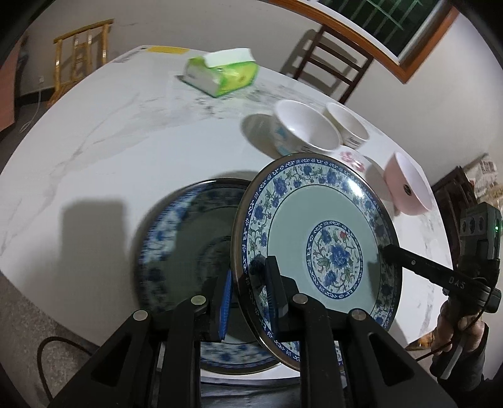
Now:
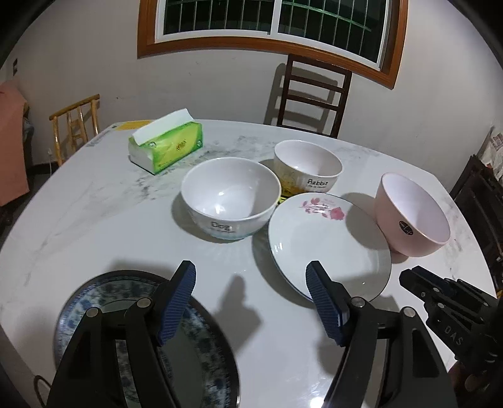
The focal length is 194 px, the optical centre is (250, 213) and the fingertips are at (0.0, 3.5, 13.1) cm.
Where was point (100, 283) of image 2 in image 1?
[202, 190]
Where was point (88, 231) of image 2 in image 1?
[148, 138]
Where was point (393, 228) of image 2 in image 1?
[398, 188]
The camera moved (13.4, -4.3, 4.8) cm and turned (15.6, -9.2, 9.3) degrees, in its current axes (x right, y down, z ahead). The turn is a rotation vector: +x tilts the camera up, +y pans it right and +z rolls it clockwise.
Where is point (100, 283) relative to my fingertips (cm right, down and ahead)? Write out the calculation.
Same point in image 1: (202, 190)
Lens distortion: too large to triangulate
Estimated depth ≈ 14.7 cm
Right of the camera ≈ -15.7 cm
Down from the camera ≈ 7.4 cm
Offset = (right, down, depth) − fingertips = (-15.7, 7.4, 14.7) − (0.0, 3.5, 13.1) = (-15.7, 3.9, 1.6) cm
Between the fingers? no
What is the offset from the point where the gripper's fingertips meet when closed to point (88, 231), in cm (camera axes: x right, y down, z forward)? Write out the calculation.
Same point in image 1: (148, 138)
Lens distortion: too large to triangulate
Estimated depth ≈ 21.7 cm
Right of the camera ≈ -24.7 cm
Down from the camera ≈ 2.7 cm
Offset = (right, down, depth) − fingertips = (-24.7, 2.7, 21.7) − (0.0, 3.5, 13.1) = (-24.7, -0.8, 8.6) cm
Between the fingers? no
